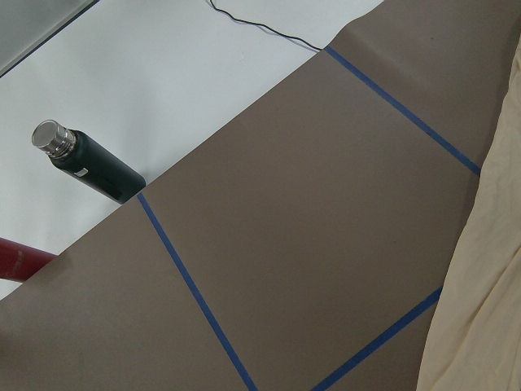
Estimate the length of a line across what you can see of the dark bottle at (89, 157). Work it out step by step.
Real size ~ 6.7 cm
Edge pixels: (76, 178), (98, 144)
Apparent size = sqrt((98 - 76)**2 + (178 - 144)**2) = 40 px
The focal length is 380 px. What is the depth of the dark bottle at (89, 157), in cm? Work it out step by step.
Distance from the camera = focal length * real size / apparent size = 380 * 6.7 / 40 = 63.6 cm
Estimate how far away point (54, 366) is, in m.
0.563
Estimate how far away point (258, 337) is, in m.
0.498
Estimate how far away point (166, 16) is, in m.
0.938
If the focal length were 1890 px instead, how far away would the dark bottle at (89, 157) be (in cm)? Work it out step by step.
Distance from the camera = focal length * real size / apparent size = 1890 * 6.7 / 40 = 316.6 cm
